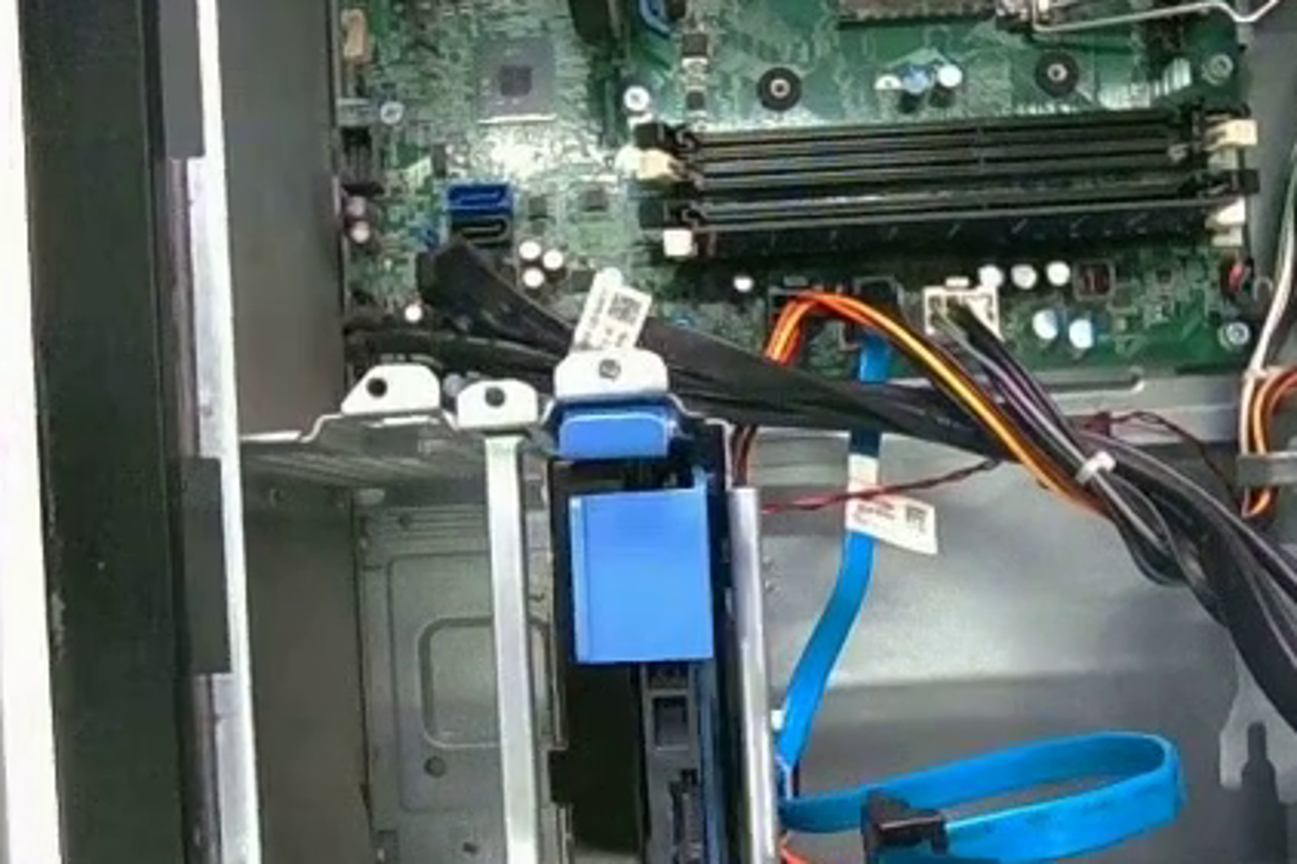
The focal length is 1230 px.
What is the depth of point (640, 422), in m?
0.185
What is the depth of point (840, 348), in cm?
32.2
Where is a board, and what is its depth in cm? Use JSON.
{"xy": [468, 81], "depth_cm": 33.2}
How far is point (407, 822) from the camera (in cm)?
34.1
